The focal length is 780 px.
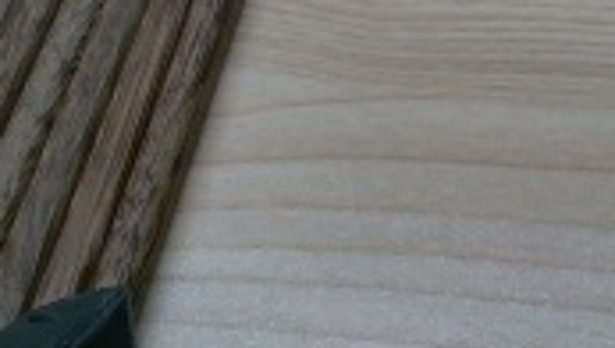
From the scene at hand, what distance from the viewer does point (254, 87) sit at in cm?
13.2

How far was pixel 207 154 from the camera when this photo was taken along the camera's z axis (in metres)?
0.125

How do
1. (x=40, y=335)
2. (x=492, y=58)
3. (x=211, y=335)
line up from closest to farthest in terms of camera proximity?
1. (x=40, y=335)
2. (x=211, y=335)
3. (x=492, y=58)

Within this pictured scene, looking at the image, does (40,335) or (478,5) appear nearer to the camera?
(40,335)

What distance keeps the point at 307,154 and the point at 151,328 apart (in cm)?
3.5

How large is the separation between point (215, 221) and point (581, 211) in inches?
2.14

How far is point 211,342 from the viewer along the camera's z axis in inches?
4.19

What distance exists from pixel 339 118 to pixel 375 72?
11 mm

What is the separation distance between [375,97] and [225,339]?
0.046 meters

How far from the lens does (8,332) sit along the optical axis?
7.8 centimetres

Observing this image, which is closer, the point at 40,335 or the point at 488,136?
the point at 40,335

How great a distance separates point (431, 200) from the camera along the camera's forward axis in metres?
0.115

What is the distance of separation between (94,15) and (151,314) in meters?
0.054

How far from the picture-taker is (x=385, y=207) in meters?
0.115

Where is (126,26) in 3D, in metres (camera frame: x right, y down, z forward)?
(-0.028, -0.023, 0.134)

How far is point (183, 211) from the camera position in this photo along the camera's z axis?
119 millimetres

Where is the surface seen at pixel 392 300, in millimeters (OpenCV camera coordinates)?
(12, 18, 107)

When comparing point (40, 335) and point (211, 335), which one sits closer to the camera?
point (40, 335)

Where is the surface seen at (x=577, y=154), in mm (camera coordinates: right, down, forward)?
(42, -3, 116)

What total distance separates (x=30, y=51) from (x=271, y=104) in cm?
4.0

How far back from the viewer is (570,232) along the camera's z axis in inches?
4.28

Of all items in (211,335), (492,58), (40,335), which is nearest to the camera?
(40,335)

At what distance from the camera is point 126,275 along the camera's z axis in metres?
0.108
